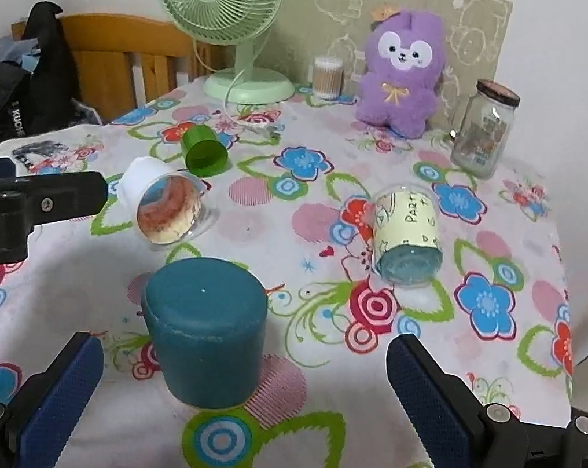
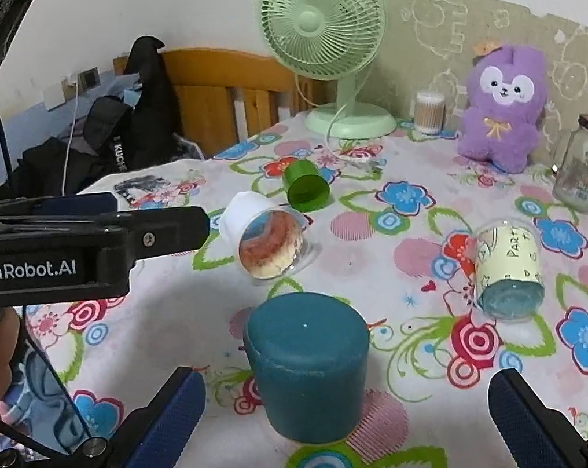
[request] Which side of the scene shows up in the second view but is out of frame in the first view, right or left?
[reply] Left.
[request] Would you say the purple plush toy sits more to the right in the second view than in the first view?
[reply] Yes.
